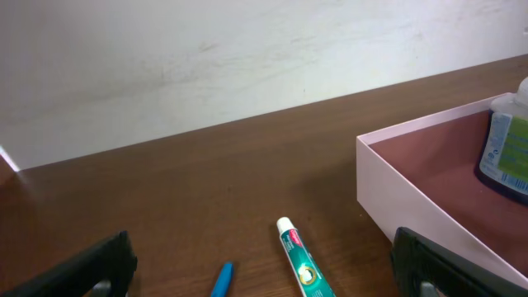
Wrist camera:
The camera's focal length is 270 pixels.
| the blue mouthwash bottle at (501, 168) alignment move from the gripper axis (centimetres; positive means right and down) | (+25.4, +7.1) |
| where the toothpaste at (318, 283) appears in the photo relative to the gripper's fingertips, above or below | below |
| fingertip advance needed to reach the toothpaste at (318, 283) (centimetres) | 8.8 |
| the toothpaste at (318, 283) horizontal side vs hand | right |
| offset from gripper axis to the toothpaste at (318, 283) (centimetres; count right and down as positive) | (+4.7, +13.7) |
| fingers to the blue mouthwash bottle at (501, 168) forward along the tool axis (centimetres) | 17.6 |
